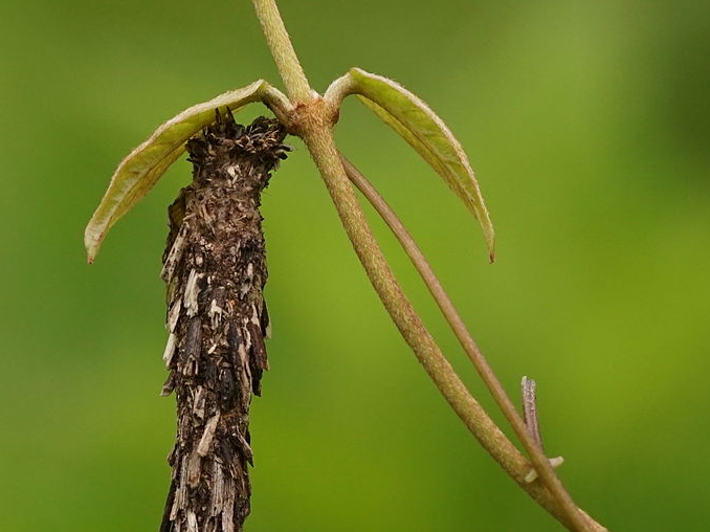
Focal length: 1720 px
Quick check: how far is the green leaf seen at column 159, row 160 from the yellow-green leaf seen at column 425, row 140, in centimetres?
About 1.9 cm apart.
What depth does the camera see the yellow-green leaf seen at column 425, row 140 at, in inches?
About 4.8 in.
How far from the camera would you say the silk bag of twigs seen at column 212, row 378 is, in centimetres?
Its depth is about 11.9 cm.
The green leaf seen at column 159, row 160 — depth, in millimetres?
I'd estimate 122 mm.
